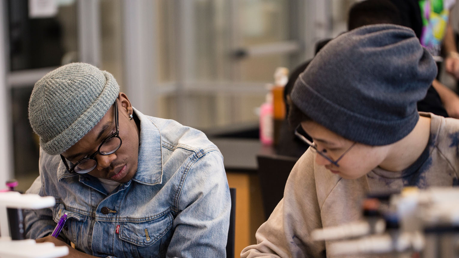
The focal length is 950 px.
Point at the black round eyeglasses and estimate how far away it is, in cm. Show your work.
Pixel: (101, 150)
Edge pixels: (76, 172), (118, 113)
Span in the image = sqrt((118 - 76)**2 + (172 - 113)**2) = 72 px
True span ~ 13.1 cm
Distance = focal length * true span / span in the image = 950 * 13.1 / 72 = 172.8 cm
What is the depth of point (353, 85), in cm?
135.7
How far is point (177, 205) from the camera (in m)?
1.740
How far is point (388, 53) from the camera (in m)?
1.367
